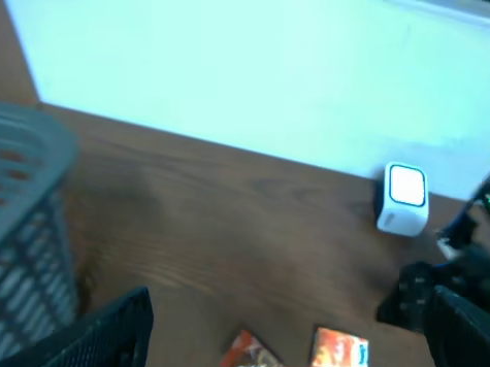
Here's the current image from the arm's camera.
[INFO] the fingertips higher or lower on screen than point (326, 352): higher
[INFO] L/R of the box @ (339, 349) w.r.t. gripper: right
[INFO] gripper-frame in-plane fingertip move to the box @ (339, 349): right by 71 millimeters, then down by 316 millimeters
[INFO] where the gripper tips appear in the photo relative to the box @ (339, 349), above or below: above
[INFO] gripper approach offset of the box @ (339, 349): 229 millimeters
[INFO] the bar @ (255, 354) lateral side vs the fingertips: left
